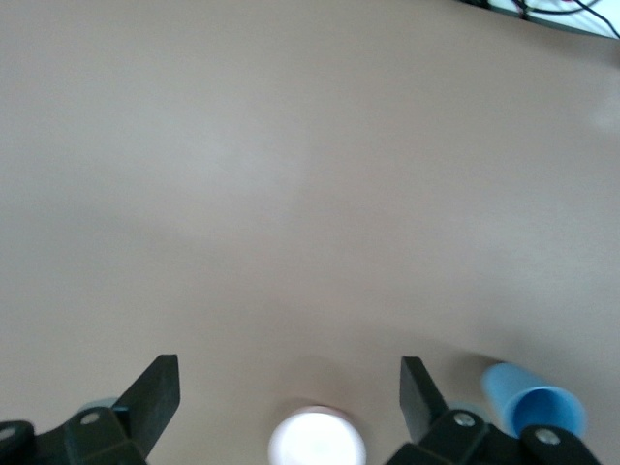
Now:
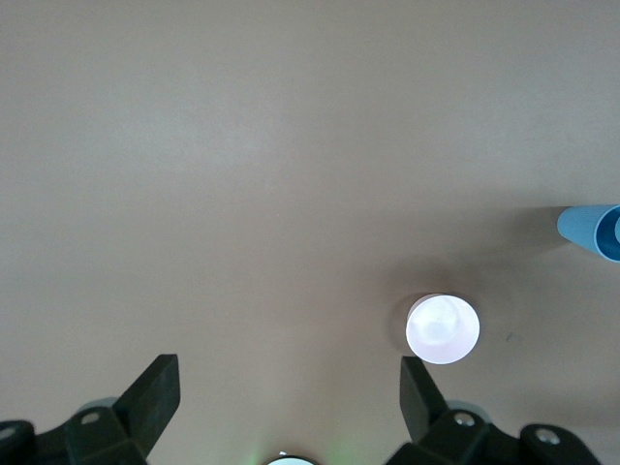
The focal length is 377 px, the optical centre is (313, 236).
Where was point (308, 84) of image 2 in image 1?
[259, 137]
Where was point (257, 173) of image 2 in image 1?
[177, 210]
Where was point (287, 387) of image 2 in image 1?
hidden
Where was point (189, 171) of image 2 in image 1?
[111, 185]
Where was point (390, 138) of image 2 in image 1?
[327, 220]
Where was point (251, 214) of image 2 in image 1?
[158, 250]
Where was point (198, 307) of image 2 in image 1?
[71, 329]
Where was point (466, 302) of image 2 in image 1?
[353, 431]
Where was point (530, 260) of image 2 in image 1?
hidden
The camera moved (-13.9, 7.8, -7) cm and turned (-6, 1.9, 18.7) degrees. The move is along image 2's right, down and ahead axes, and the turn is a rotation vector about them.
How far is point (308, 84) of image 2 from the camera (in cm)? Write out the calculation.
Match in image 1: (259, 137)
Lens distortion: small
Without the rotation = (259, 137) rotated by (6, -1.9, -18.7) degrees = (208, 119)
Parallax in x = 208 - 308 = -100 px
Pixels from centre = 208 - 313 = -105 px
Depth = (focal length * move right - pixels from centre * move ahead) / parallax = (377 * (-13.9) - (-105) * (-7)) / (-100) = (-5240.3 - 735) / (-100) = -5975.3 / (-100) = 59.8 cm
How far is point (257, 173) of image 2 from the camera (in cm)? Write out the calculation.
Match in image 1: (177, 210)
Lens distortion: small
Without the rotation = (177, 210) rotated by (6, -1.9, -18.7) degrees = (154, 218)
Parallax in x = 154 - 257 = -103 px
Pixels from centre = 154 - 313 = -159 px
Depth = (focal length * move right - pixels from centre * move ahead) / parallax = (377 * (-13.9) - (-159) * (-7)) / (-103) = (-5240.3 - 1113) / (-103) = -6353.3 / (-103) = 61.7 cm
